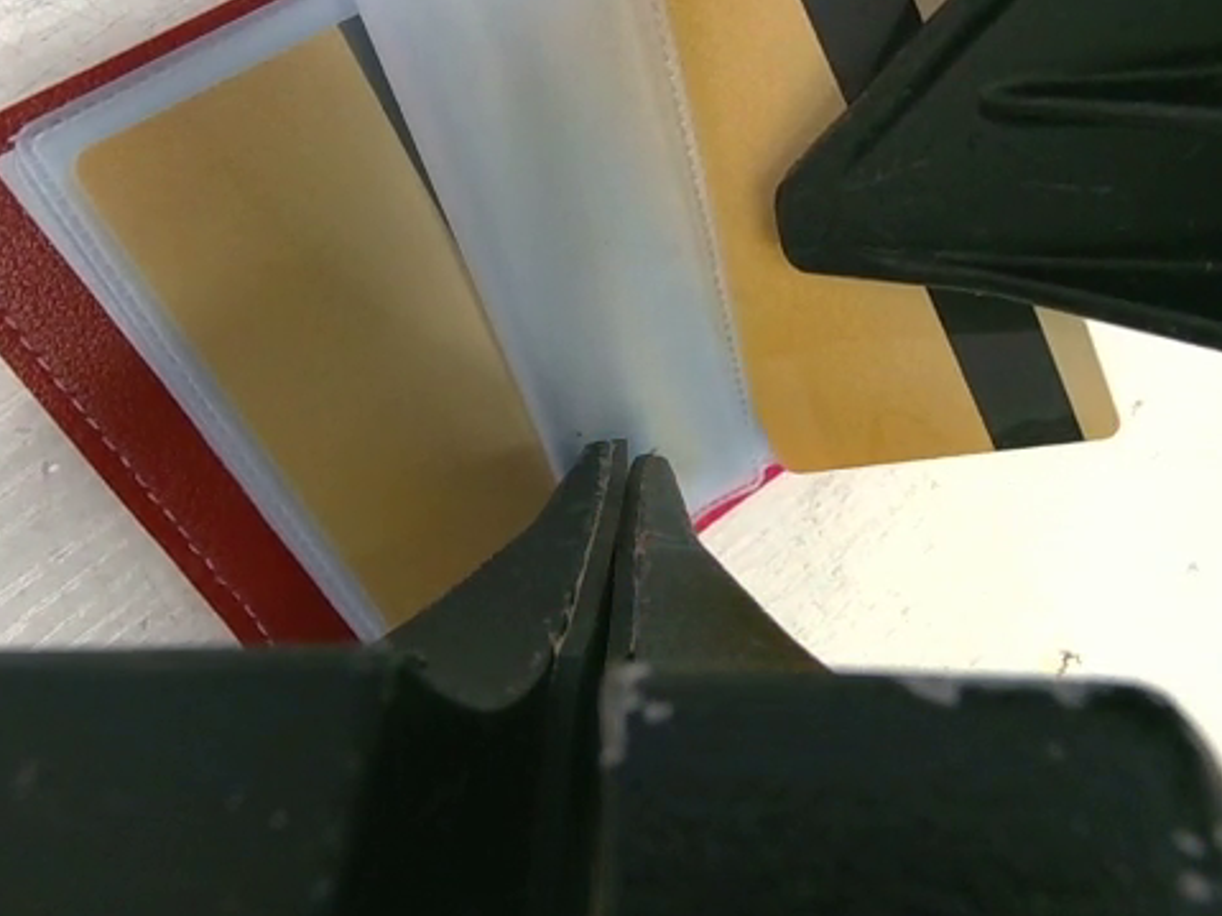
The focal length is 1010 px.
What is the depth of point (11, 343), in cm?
11.7
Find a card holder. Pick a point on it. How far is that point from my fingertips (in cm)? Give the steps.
Where the fingertips would meet: at (626, 474), depth ≈ 14.9 cm
Card holder: at (521, 42), depth ≈ 13.2 cm
Ahead = object depth - fingertip depth = 13.2 - 14.9 = -1.7 cm
Right of the fingertips ≈ -1.3 cm
Down from the fingertips ≈ -5.9 cm
Total distance = √(ahead² + right² + down²) = √((-1.7)² + (-1.3)² + (-5.9)²) = 6.3 cm
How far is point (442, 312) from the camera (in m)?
0.135
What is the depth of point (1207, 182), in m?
0.099
